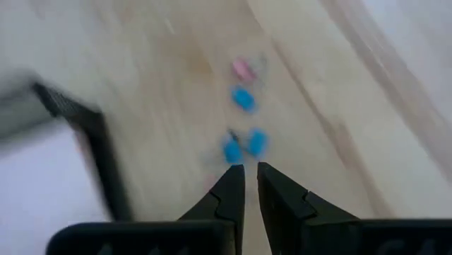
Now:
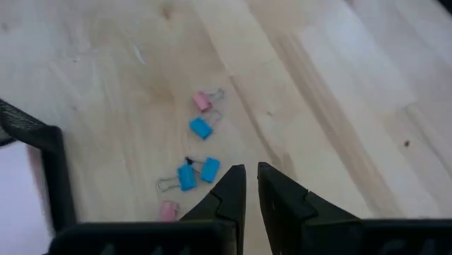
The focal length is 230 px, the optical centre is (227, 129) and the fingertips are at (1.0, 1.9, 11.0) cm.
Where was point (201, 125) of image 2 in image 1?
[244, 96]
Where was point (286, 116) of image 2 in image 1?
[340, 81]
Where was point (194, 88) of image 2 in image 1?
[233, 56]
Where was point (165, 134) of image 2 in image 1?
[206, 107]
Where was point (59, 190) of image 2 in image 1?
[106, 168]
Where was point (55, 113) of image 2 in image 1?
[93, 91]
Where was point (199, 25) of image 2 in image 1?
out of view
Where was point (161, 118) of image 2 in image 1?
[200, 91]
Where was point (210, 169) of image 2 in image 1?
[256, 142]
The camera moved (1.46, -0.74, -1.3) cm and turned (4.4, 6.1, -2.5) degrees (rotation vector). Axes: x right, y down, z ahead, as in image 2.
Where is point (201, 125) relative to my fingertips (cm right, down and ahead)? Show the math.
In image 1: (244, 96)
Lens distortion: small
Corrected for the turn = (244, 96) rotated by (-4.4, -6.1, 2.5) degrees = (220, 114)
Shift in x = 220 - 201 = 19 px
Pixels from centre = 220 - 227 = -7 px
Depth = (focal length · move right - pixels from centre · move ahead) / shift = (230 · 1.46 - (-7) · (-1.3)) / 19 = (335.8 - 9.1) / 19 = 326.7 / 19 = 17.2 cm
Right of the camera = (x - centre x) · depth / focal length = (201 - 227) · 17.2 / 230 = -1.9 cm
Down from the camera = (y - centre y) · depth / focal length = (125 - 129) · 17.2 / 230 = -0.3 cm
From the fingertips = (right, down, depth) - fingertips = (-1.9, -0.3, 17.2) - (1.0, 1.9, 11.0) = (-2.9, -2.2, 6.2) cm
Is that point where the fingertips would close? no
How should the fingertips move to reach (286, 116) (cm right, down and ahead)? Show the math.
In image 1: (340, 81)
Lens distortion: small
Corrected for the turn = (340, 81) rotated by (-4.4, -6.1, 2.5) degrees = (311, 105)
Shift in x = 311 - 286 = 25 px
Pixels from centre = 311 - 227 = 84 px
Depth = (focal length · move right - pixels from centre · move ahead) / shift = (230 · 1.46 - 84 · (-1.3)) / 25 = (335.8 - (-109.2)) / 25 = 445 / 25 = 17.8 cm
Right of the camera = (x - centre x) · depth / focal length = (286 - 227) · 17.8 / 230 = 4.6 cm
Down from the camera = (y - centre y) · depth / focal length = (116 - 129) · 17.8 / 230 = -1.0 cm
From the fingertips = (right, down, depth) - fingertips = (4.6, -1.0, 17.8) - (1.0, 1.9, 11.0) = (3.6, -2.9, 6.8) cm
Is that point where the fingertips would close? no
